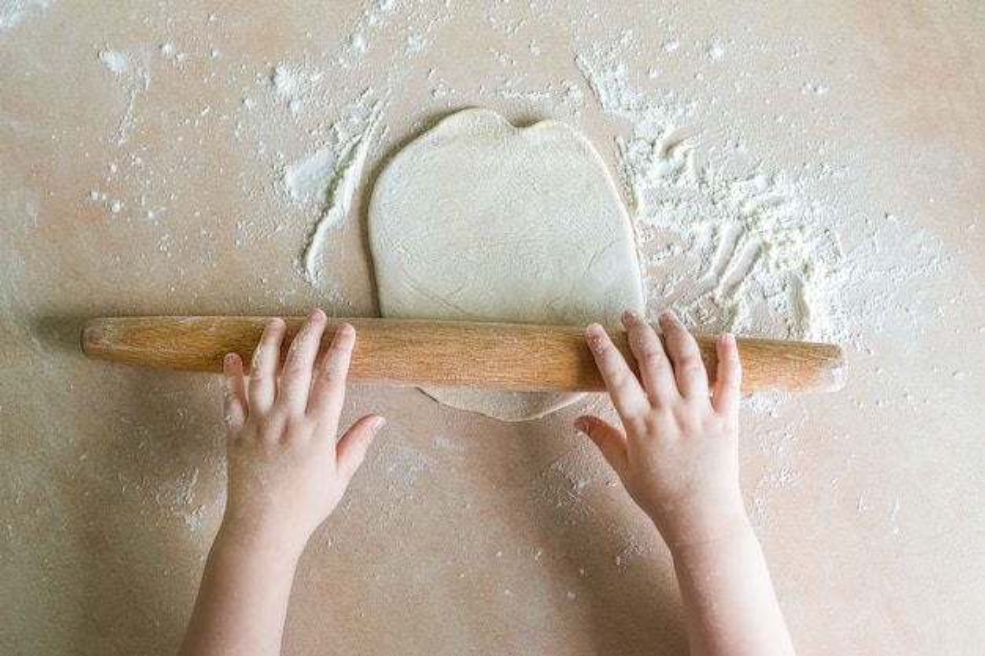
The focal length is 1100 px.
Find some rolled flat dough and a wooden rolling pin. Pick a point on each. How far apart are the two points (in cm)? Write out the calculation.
Rolled flat dough: at (501, 238), depth ≈ 63.3 cm
Wooden rolling pin: at (441, 354), depth ≈ 57.6 cm
Gap across the image ≈ 7.3 cm
Depth gap = 63.3 - 57.6 = 5.7 cm
Distance = √(gap across the image² + depth gap²) = √(7.3² + 5.7²) = 9.3 cm
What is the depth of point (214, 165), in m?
0.651
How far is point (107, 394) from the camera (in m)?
0.639
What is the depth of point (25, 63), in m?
0.659
